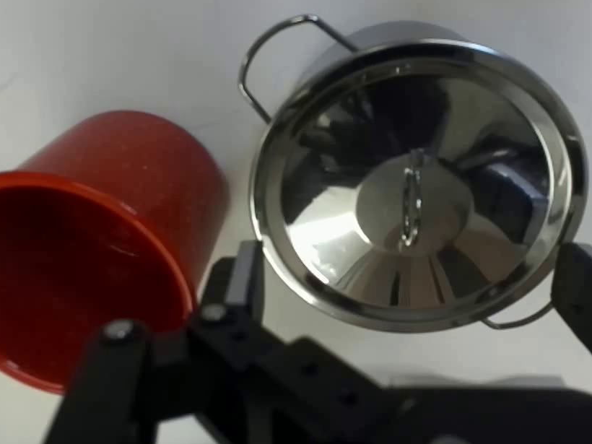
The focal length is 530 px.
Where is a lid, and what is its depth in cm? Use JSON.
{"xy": [420, 172], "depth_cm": 15.9}
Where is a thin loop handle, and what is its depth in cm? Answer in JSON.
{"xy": [305, 17], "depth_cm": 20.5}
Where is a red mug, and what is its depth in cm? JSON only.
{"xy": [67, 241], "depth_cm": 24.4}
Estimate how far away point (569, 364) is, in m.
0.276
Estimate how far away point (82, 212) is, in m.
0.248
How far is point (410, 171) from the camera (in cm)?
15.9
